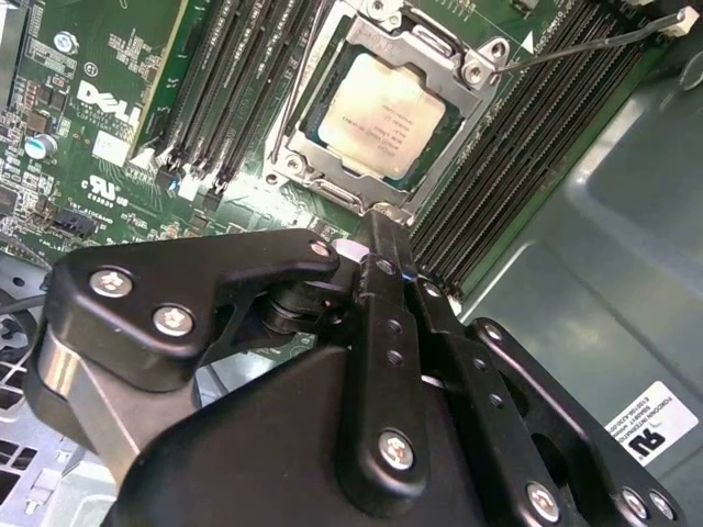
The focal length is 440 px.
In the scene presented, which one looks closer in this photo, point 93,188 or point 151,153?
point 151,153

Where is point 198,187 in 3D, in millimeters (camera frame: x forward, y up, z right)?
(182, 31, -64)

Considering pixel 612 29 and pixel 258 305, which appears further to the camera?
pixel 612 29

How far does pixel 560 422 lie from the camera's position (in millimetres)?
98

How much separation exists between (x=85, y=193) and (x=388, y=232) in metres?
0.144

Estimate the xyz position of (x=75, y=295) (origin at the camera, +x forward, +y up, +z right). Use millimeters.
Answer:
(64, -5, -41)

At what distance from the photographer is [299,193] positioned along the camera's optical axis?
0.204 metres

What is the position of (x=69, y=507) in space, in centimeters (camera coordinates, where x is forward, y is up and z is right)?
(17.5, -10.0, -11.4)

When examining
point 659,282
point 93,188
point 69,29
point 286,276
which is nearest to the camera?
point 286,276

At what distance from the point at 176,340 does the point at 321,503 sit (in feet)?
0.103

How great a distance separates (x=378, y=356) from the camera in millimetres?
81

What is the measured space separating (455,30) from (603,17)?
2.34 inches

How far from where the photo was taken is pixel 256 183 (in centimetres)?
20.0

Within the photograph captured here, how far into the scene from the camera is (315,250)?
0.374 feet

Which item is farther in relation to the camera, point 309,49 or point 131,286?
point 309,49

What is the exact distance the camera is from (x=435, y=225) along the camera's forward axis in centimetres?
21.4

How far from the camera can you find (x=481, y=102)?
187 mm

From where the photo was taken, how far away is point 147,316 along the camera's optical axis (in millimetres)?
67

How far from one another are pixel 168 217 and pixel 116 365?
0.153 m

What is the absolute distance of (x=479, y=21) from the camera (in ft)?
0.568

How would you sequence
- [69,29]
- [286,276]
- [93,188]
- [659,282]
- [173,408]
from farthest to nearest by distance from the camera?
[93,188]
[69,29]
[659,282]
[286,276]
[173,408]

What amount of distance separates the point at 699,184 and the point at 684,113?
0.123 feet

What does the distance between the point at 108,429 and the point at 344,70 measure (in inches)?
6.08
